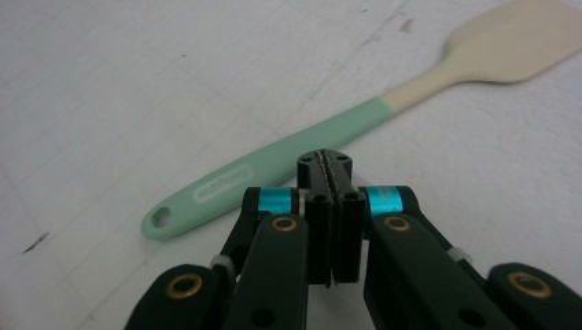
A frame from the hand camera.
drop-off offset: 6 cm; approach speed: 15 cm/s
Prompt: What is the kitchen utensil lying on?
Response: It is lying on a whitish, marked surface.

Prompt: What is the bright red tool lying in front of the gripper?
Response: The tool isn't bright red; it's a spatula in pale green and cream.

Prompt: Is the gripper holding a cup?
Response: No, its jaws are empty.

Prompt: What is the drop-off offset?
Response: 6 cm

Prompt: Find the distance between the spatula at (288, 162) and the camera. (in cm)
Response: Around 10.3 cm

